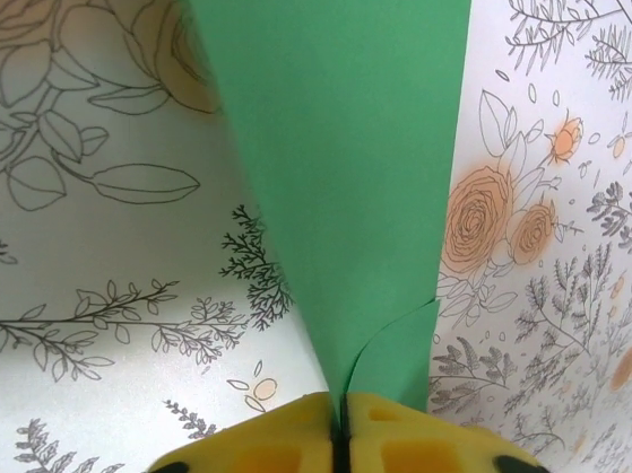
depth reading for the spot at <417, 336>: 6.1 in
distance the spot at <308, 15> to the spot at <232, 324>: 2.9 in
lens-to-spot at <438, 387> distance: 7.0 in
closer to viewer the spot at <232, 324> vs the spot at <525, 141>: The spot at <232, 324>
